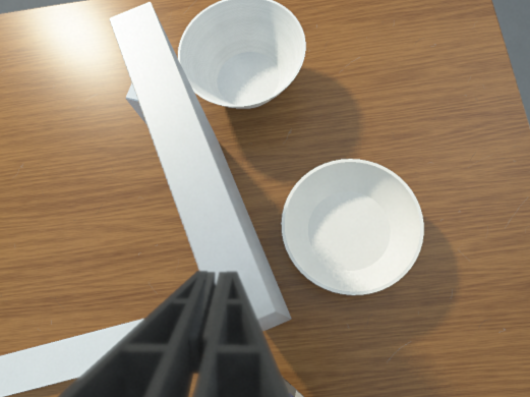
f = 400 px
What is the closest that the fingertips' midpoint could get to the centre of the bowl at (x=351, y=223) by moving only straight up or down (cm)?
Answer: 8.0
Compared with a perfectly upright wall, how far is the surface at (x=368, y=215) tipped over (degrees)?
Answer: 90
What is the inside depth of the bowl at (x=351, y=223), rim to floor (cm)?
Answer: 1.8
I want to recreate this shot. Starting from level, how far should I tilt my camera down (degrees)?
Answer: 71
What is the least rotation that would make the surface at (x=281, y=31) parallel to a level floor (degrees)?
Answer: 62
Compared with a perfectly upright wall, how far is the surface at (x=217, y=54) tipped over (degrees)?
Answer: 30
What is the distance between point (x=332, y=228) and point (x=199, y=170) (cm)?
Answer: 15.5
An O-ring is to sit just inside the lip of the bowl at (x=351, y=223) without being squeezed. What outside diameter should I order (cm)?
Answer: 9.2
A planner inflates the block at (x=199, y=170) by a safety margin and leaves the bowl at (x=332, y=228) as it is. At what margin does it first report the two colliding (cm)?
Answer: 1.6
